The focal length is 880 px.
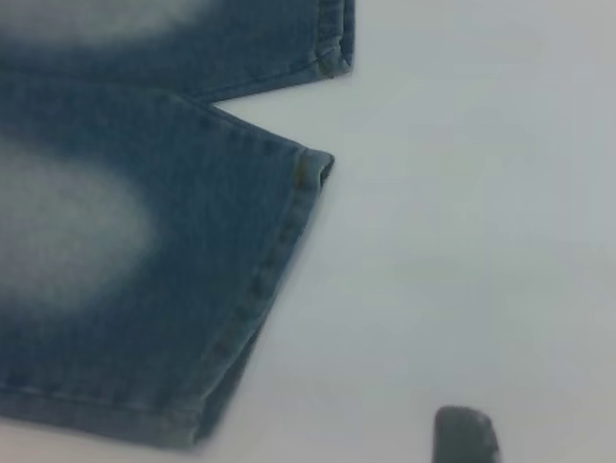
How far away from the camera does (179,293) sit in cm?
46.9

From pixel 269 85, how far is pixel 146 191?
0.101 metres

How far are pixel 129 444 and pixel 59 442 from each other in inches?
1.34

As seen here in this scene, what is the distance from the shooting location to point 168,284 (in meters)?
0.472

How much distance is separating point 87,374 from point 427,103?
24.7cm

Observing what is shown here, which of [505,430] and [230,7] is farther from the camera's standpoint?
[230,7]

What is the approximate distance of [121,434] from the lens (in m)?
0.428

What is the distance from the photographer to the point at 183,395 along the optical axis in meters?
0.434

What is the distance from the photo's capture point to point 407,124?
20.34 inches

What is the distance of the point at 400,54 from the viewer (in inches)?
21.53

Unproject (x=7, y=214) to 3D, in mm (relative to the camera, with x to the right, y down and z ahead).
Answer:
(-169, -10, 509)

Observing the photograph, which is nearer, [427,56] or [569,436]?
[569,436]

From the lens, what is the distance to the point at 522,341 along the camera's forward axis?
0.435 metres

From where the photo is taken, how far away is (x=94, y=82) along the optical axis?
1.821ft

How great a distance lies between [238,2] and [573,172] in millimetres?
246

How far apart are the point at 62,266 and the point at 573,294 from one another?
0.894 ft

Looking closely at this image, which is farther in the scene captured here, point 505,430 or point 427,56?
point 427,56

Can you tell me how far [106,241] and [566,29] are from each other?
1.008ft

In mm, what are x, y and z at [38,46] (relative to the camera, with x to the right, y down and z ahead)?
(-172, -118, 575)

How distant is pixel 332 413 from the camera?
1.396ft

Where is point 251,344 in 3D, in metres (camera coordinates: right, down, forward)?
(-0.029, 0.058, 0.450)
